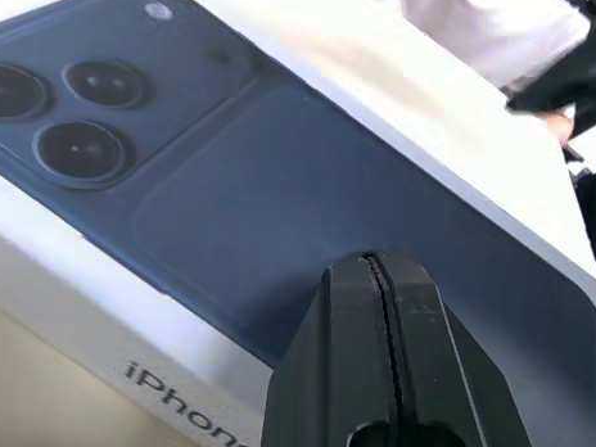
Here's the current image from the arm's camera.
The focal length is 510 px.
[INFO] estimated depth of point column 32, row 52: 11.8cm
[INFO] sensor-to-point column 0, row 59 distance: 11.4cm
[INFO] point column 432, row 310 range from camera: 7.2cm
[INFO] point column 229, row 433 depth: 10.0cm
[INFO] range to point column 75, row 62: 12.0cm
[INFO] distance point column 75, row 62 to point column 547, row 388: 13.4cm
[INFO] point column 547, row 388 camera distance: 11.3cm
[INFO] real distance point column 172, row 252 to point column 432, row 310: 5.6cm
